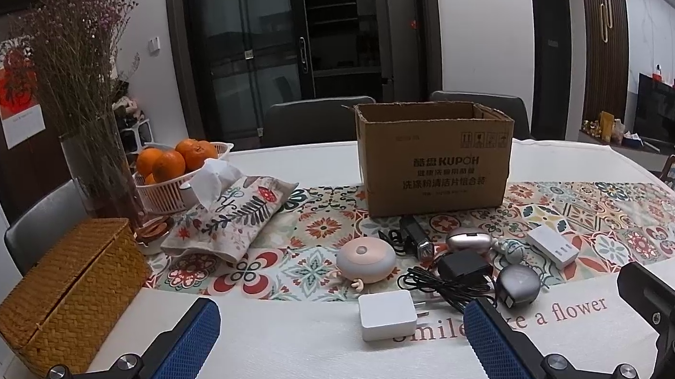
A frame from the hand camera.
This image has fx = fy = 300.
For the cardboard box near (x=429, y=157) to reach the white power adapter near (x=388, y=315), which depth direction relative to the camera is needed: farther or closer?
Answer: closer
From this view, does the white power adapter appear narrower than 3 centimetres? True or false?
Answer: false
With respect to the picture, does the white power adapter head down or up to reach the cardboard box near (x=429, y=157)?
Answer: up
